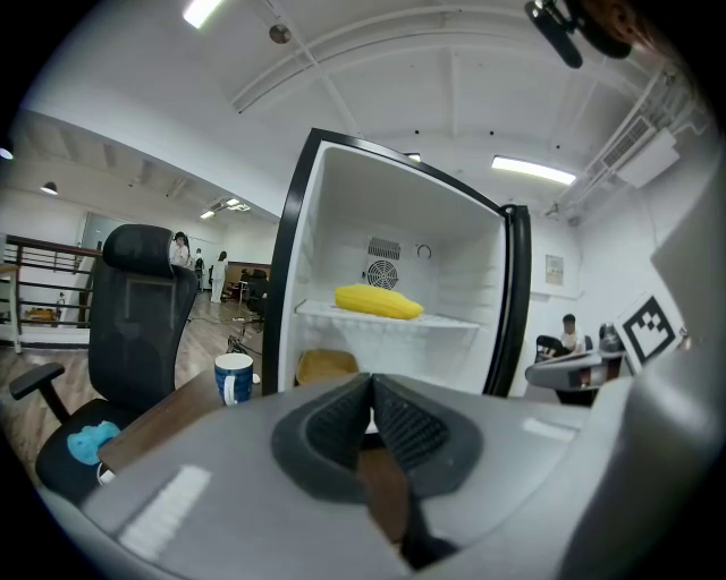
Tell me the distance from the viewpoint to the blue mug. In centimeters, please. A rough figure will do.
24
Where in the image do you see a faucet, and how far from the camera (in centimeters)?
Not in frame.
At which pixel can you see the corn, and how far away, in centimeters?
<378, 300>, 29cm
